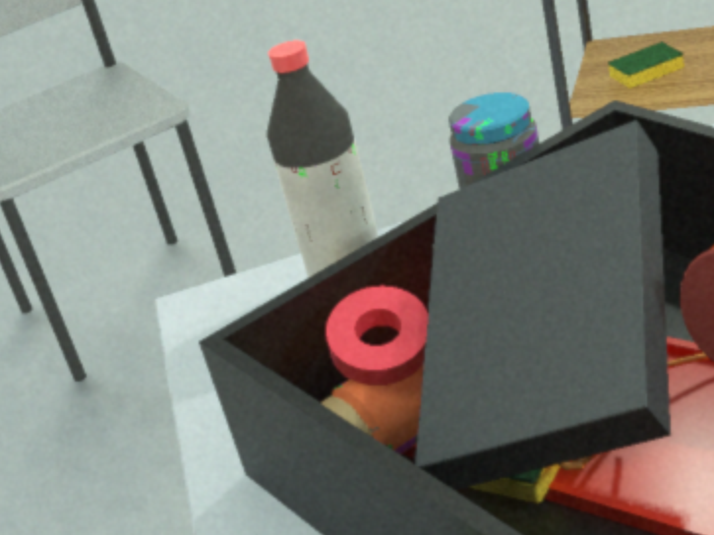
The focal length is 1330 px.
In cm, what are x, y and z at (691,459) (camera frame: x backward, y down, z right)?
(-86.4, 12.4, 21.7)

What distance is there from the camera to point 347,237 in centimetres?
110.9

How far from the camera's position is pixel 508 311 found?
2.727 ft

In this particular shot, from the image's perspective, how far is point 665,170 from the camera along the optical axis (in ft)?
3.426

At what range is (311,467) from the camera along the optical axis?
0.841 m

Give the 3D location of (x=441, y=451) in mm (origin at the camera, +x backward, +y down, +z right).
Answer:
(-793, 110, 50)

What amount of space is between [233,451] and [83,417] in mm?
1706

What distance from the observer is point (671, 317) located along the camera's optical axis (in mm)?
1007

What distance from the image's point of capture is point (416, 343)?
2.912 feet

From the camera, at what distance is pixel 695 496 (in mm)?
833

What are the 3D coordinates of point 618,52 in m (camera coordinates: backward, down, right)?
(-2.406, -0.381, 0.463)

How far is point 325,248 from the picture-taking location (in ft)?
3.652

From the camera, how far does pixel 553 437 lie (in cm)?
75.7
